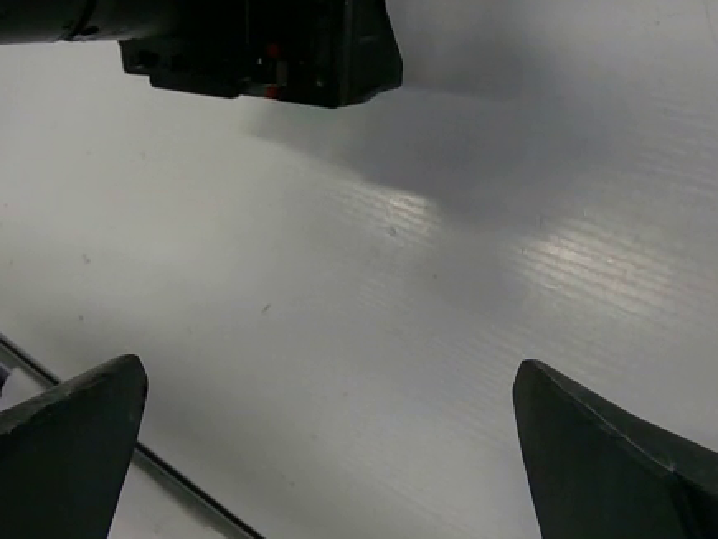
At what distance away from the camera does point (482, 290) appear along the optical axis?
282mm

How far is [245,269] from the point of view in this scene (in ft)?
1.173

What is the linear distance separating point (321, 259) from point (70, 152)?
242mm

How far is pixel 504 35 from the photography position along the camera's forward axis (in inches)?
11.55

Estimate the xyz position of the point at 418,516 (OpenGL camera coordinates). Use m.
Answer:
(0.026, -0.110, -0.283)

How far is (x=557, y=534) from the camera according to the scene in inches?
4.55

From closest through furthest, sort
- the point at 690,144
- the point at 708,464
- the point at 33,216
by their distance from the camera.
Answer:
the point at 708,464 → the point at 690,144 → the point at 33,216

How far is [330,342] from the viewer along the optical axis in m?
0.320

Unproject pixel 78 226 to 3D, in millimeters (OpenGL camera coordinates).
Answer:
(-194, 29, -444)

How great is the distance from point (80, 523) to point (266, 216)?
0.251 meters

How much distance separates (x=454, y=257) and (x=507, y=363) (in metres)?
0.053

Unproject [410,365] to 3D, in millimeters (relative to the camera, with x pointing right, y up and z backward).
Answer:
(23, -44, -296)

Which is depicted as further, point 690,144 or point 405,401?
point 405,401

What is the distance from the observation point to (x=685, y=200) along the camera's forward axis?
0.800ft

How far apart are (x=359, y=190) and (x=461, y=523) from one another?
0.162 metres

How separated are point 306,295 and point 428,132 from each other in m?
0.101

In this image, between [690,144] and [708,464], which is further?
[690,144]

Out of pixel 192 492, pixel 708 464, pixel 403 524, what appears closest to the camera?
pixel 708 464

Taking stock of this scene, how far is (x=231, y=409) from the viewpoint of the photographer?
34.8cm

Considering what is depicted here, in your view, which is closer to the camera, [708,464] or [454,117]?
[708,464]

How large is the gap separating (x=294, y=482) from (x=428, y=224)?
5.66 inches

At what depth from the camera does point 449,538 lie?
10.78 inches

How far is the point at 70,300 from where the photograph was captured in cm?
43.9
